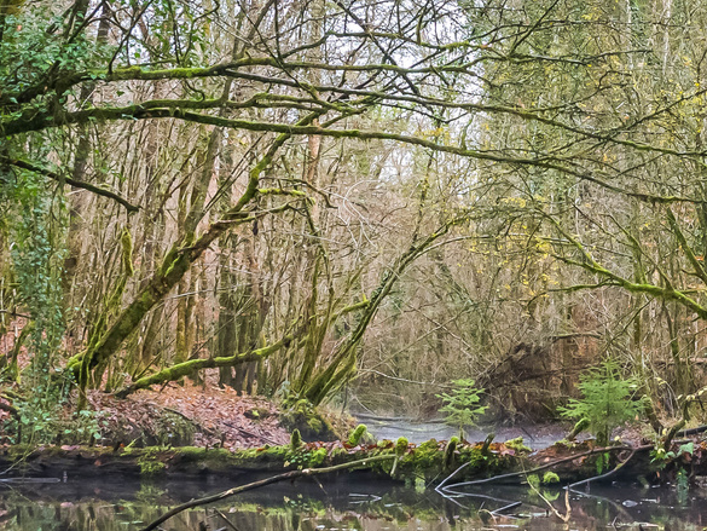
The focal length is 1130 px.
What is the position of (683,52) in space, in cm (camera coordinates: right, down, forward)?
(445, -291, 1489)

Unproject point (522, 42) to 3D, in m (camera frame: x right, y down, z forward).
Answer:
(1.39, -1.82, 9.23)

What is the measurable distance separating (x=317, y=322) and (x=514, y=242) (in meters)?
4.24

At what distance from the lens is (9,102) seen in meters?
8.73

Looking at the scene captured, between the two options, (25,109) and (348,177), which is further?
(348,177)

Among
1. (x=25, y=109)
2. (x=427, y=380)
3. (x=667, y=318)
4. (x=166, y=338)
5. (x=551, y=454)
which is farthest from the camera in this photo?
(x=427, y=380)

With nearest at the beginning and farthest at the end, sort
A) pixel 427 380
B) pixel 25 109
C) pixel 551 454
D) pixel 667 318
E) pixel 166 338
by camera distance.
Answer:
pixel 25 109, pixel 551 454, pixel 667 318, pixel 166 338, pixel 427 380

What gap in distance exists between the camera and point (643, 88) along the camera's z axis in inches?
544

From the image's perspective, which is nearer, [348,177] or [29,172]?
[29,172]

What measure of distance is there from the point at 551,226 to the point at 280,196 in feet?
13.3

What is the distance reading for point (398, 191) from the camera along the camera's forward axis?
19.8 m

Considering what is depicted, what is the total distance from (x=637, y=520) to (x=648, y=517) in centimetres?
32

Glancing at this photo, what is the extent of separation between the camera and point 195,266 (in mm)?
19019

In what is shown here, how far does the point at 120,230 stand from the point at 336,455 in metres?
4.96

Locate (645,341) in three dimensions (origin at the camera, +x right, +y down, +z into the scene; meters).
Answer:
(4.58, 1.19, 17.21)

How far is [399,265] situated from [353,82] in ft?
18.1

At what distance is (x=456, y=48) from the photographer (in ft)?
28.3

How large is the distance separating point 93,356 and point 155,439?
157 centimetres

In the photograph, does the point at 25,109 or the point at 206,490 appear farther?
the point at 206,490

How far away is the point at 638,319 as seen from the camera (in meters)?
16.7

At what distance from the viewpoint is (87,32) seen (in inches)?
372

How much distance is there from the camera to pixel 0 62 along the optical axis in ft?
28.0

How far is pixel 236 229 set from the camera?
58.0ft
